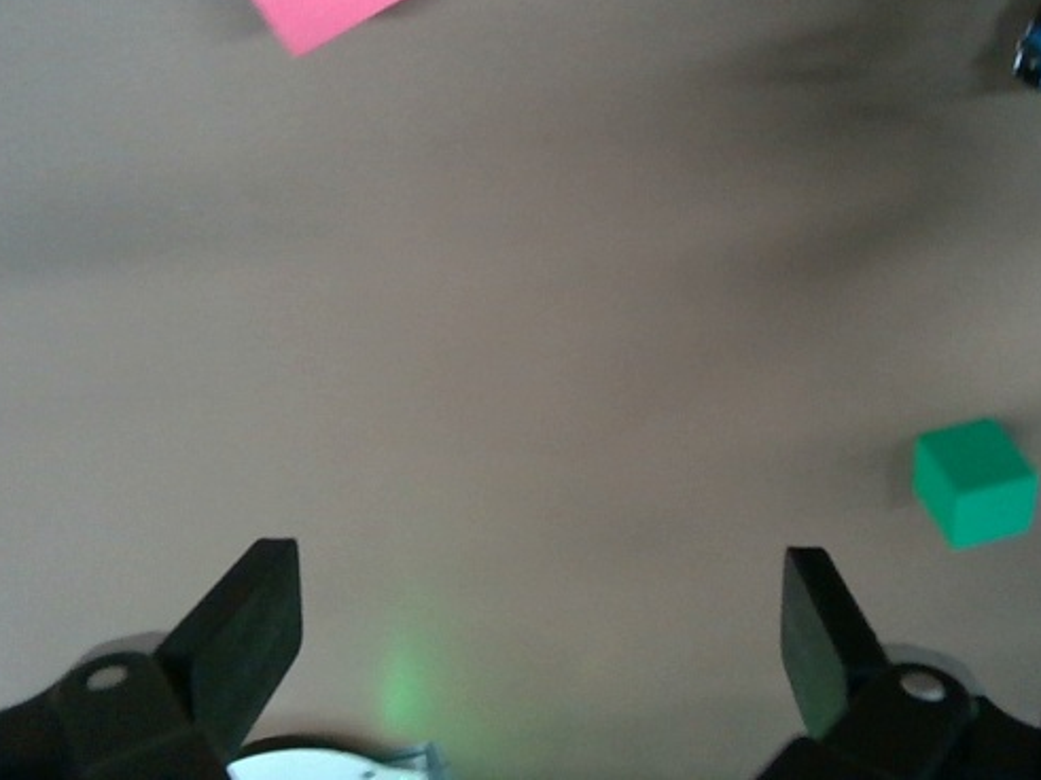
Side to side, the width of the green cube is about 6.8cm.
